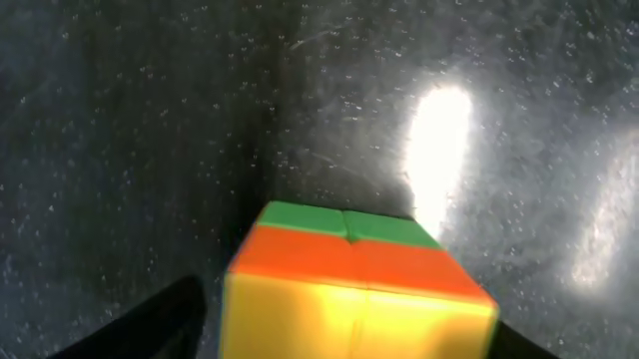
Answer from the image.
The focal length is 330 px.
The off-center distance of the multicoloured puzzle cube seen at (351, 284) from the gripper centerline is 0.7 cm to the right.
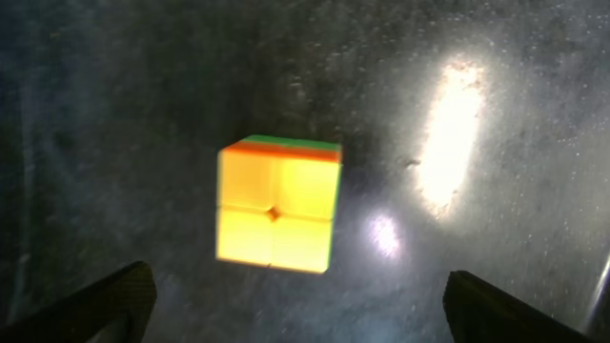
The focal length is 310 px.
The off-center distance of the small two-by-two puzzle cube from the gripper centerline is 1.2 cm to the left.
